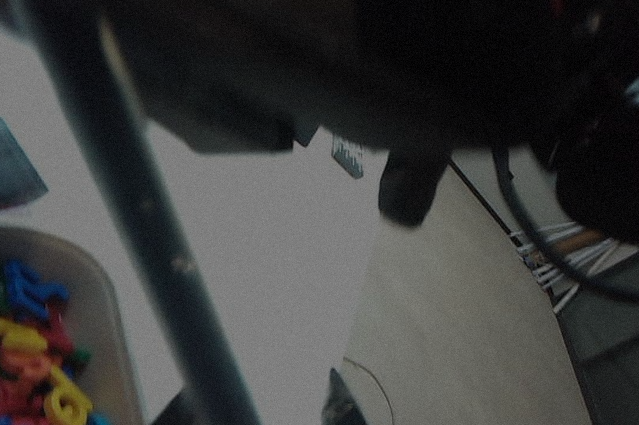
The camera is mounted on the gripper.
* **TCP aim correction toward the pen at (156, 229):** Left: 10 millimetres and up: 42 millimetres.
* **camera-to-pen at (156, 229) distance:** 65 millimetres.
